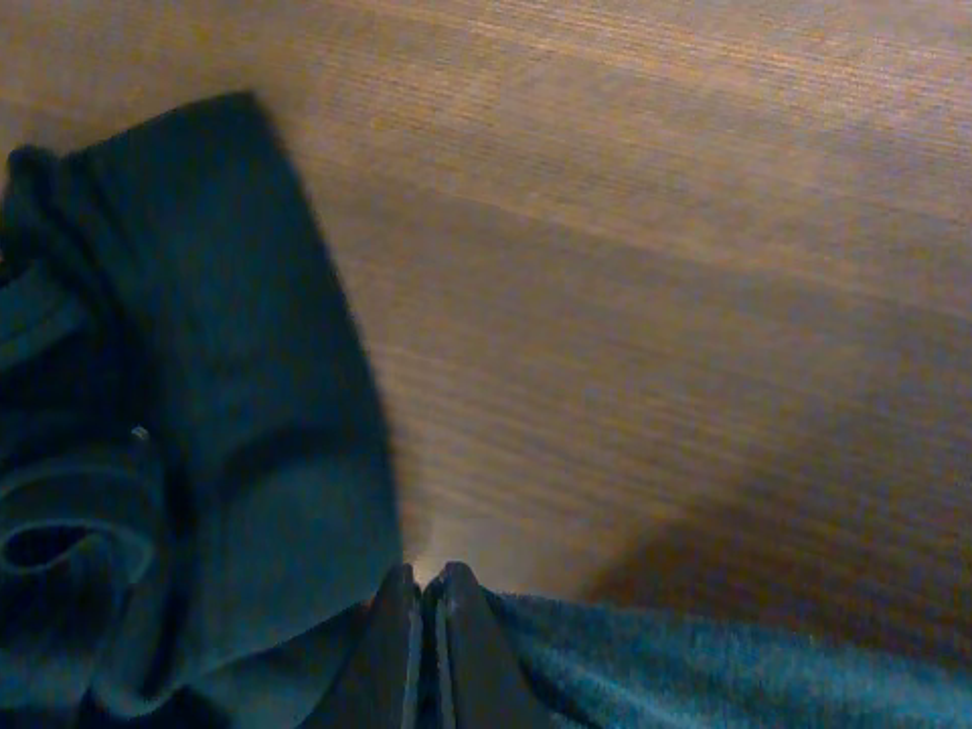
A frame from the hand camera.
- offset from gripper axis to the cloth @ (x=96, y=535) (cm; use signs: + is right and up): [-9.7, -5.3]
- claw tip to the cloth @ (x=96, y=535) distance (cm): 13.4
